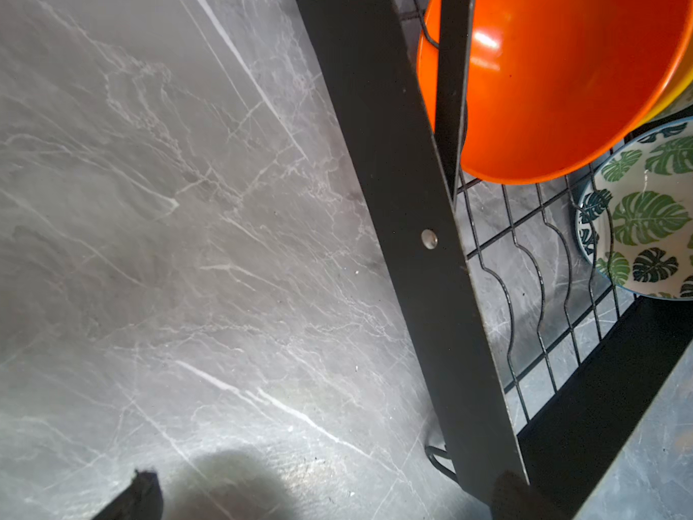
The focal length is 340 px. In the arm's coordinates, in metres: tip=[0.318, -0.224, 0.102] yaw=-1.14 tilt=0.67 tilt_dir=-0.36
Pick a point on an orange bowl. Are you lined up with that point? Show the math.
Orange bowl: pixel (573, 62)
Spot straight below the gripper: (247, 404)
Gap right in the image ≈ 0.143 m
Gap up in the image ≈ 0.157 m
Image right, in the arm's axes = (cos(yaw), sin(yaw)) = (cos(-1.14), sin(-1.14)) = (0.418, -0.909)
Image up, in the arm's axes = (-sin(yaw), cos(yaw)) = (0.909, 0.418)
Move = gap right * image right + gap up * image up = 0.143 * (0.418, -0.909) + 0.157 * (0.909, 0.418) = (0.202, -0.064) m
Goal = tip + move = (0.318, -0.224) + (0.202, -0.064) = (0.520, -0.288) m
Distance to move = sqrt(0.202^2 + (-0.064)^2) = 0.212 m
Lined up (within 0.02 m)? 0.212 >= 0.02, so no
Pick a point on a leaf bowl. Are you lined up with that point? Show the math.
Leaf bowl: pixel (682, 195)
Spot straight below the gripper: (247, 404)
Gap right in the image ≈ 0.331 m
Gap up in the image ≈ 0.122 m
Image right, in the arm's axes = (cos(yaw), sin(yaw)) = (cos(-1.14), sin(-1.14)) = (0.418, -0.909)
Image up, in the arm's axes = (-sin(yaw), cos(yaw)) = (0.909, 0.418)
Move = gap right * image right + gap up * image up = 0.331 * (0.418, -0.909) + 0.122 * (0.909, 0.418) = (0.249, -0.250) m
Goal = tip + move = (0.318, -0.224) + (0.249, -0.250) = (0.567, -0.474) m
Distance to move = sqrt(0.249^2 + (-0.250)^2) = 0.353 m
Lined up (within 0.02 m)? 0.353 >= 0.02, so no
